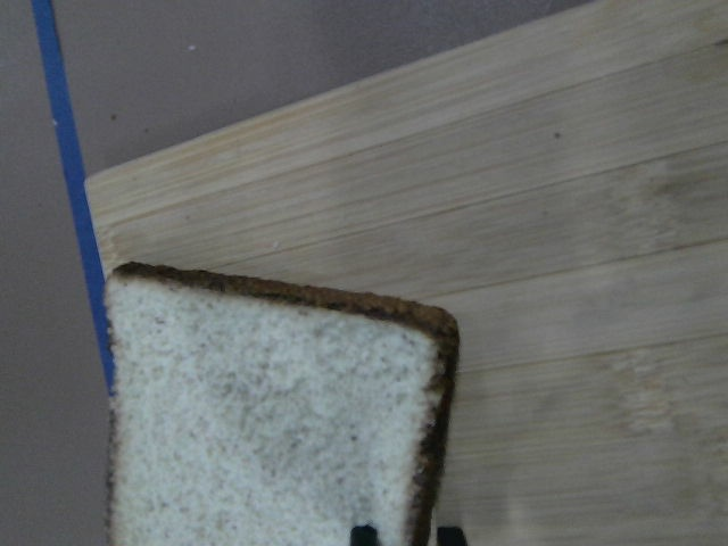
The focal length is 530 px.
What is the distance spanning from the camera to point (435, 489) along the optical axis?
155mm

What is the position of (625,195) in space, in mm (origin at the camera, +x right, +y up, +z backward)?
(67, 20, -135)

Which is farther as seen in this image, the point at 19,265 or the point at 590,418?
the point at 19,265

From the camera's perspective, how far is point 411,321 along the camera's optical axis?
14.1 centimetres

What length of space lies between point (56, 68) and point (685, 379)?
23.9 centimetres

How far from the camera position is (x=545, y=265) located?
143mm

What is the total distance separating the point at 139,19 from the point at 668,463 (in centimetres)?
22.1

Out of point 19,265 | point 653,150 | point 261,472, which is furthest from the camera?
point 19,265

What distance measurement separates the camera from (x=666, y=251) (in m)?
0.134

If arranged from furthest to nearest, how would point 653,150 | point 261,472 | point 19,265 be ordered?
point 19,265 > point 261,472 > point 653,150

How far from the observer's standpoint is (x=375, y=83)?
0.153 meters

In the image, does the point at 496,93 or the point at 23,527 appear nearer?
the point at 496,93

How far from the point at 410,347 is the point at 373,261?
0.030 meters

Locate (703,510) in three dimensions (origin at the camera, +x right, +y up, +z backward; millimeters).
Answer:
(90, -63, -139)

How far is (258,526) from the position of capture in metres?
0.161

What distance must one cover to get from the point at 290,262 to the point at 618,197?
0.095 metres

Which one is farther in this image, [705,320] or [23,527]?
[23,527]

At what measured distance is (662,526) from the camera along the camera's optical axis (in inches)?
5.60

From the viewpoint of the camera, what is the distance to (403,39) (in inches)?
6.26

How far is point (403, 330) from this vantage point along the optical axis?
14.1 centimetres

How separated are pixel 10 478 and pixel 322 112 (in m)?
0.211

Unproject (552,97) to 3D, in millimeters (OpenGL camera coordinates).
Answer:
(49, 46, -138)

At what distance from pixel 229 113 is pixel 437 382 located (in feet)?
0.372
